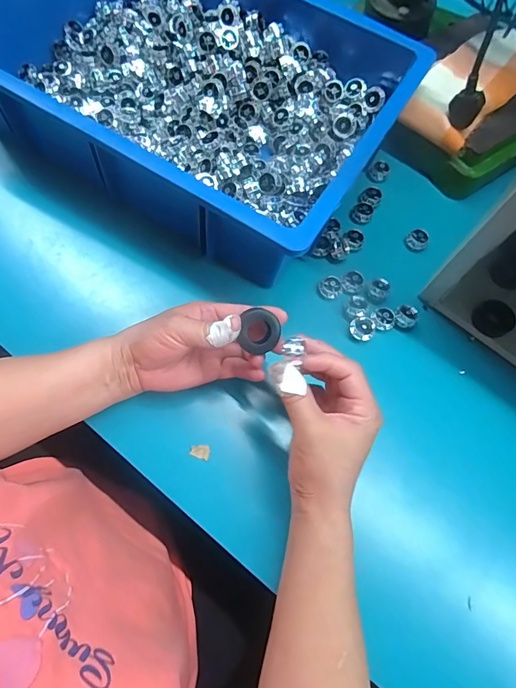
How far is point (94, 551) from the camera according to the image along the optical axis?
329 mm

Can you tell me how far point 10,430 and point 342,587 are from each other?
0.282 meters

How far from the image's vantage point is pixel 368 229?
0.517 m

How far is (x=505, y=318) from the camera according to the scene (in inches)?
18.20

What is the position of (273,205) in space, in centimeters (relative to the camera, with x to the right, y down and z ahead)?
(1.2, -14.8, 44.9)

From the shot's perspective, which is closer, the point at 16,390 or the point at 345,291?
the point at 16,390

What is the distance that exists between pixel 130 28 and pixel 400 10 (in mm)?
350

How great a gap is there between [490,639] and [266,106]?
0.582m

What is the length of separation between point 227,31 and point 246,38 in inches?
0.94

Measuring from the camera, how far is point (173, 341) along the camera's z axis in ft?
1.120

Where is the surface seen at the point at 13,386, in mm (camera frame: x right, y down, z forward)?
(-204, 34, 326)

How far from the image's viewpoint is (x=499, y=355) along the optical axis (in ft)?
1.540

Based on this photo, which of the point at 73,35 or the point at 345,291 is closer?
the point at 345,291

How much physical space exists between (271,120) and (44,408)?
0.416 metres

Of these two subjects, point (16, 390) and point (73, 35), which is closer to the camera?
point (16, 390)

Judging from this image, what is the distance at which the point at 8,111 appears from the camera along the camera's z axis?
418 millimetres

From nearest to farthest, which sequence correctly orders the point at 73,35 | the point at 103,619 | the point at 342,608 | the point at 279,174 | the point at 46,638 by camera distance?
the point at 46,638 < the point at 103,619 < the point at 342,608 < the point at 279,174 < the point at 73,35

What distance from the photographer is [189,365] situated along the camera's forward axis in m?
0.374

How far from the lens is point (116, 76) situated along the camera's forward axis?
505 mm

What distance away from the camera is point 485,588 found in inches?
15.02

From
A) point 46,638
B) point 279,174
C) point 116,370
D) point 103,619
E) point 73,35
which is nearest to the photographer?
point 46,638

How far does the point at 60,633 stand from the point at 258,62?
577mm

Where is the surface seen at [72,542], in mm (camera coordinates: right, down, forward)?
(-146, 152, 308)
